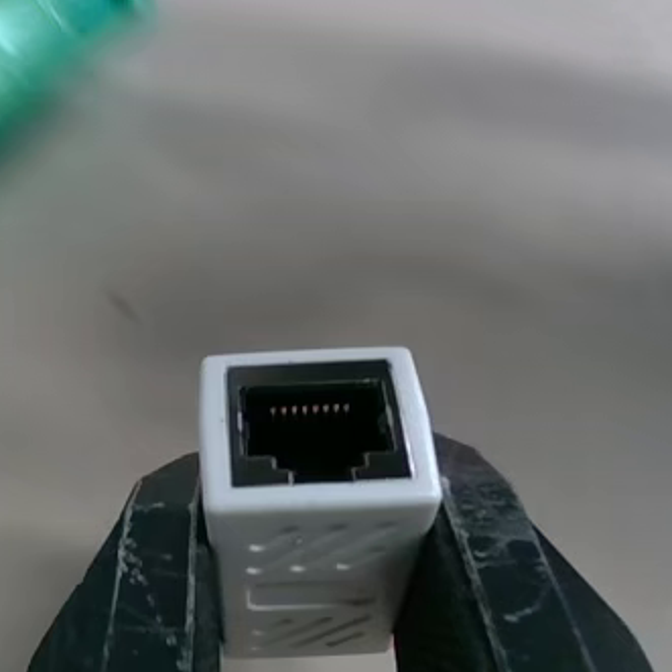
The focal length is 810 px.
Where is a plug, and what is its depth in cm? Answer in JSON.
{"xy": [285, 482], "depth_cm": 7.3}
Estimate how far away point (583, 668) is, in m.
0.06
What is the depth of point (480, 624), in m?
0.06
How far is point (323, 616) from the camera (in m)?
0.08
